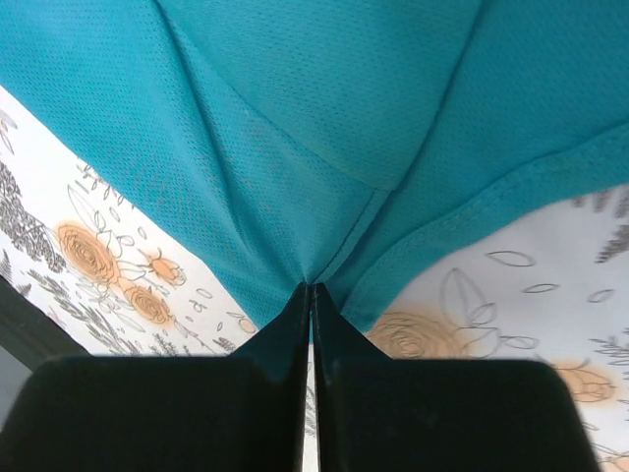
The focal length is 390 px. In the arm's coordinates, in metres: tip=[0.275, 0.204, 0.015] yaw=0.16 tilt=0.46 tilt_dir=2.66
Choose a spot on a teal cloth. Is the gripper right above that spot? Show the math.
Teal cloth: pixel (337, 143)
Going straight down, the gripper lands at: (315, 284)
Error right in the image ≈ 0.007 m
Error up in the image ≈ 0.059 m
Image right, in the arm's axes = (cos(yaw), sin(yaw)) = (cos(0.16), sin(0.16)) = (0.987, 0.159)
Image up, in the arm's axes = (-sin(yaw), cos(yaw)) = (-0.159, 0.987)
Move = error right × image right + error up × image up = 0.007 × (0.987, 0.159) + 0.059 × (-0.159, 0.987) = (-0.002, 0.059) m
Target = tip + move = (0.275, 0.204) + (-0.002, 0.059) = (0.273, 0.263) m
Distance to move = √((-0.002)² + 0.059²) = 0.059 m
Lined up (within 0.02 m)? 0.059 ≥ 0.02, so no
